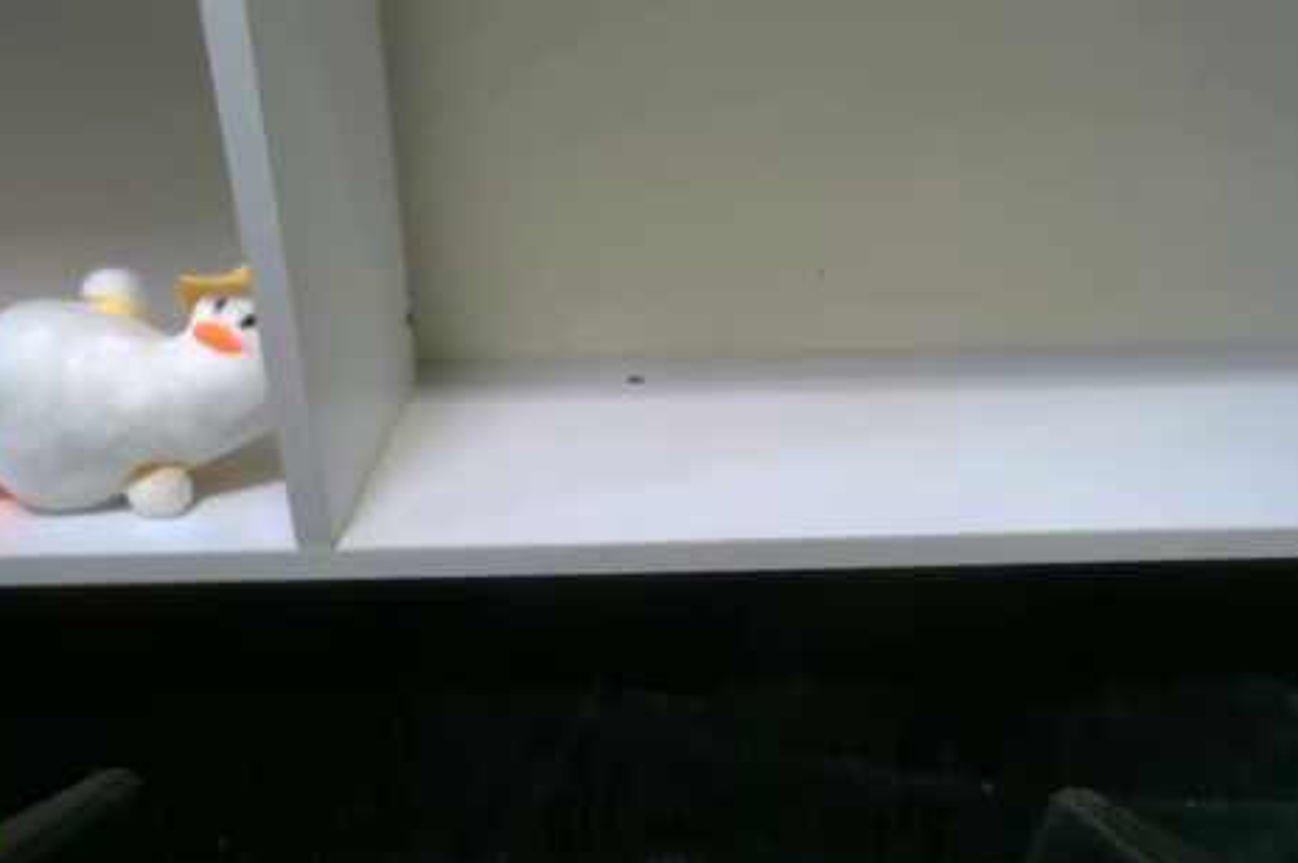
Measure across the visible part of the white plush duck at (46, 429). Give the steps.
Actual size ≈ 7.6 cm
Opposite edges: (44, 299), (48, 509)
Apparent size = √((48 - 44)² + (509 - 299)²) = 210 px
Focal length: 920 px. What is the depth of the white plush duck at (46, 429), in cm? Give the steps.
Distance from the camera = focal length · actual size / apparent size = 920 · 7.6 / 210 = 33.3 cm
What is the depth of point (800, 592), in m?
0.426
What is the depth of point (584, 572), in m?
0.322
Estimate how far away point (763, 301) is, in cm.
47.0
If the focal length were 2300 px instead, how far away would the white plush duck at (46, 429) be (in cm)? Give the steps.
Distance from the camera = focal length · actual size / apparent size = 2300 · 7.6 / 210 = 83.2 cm
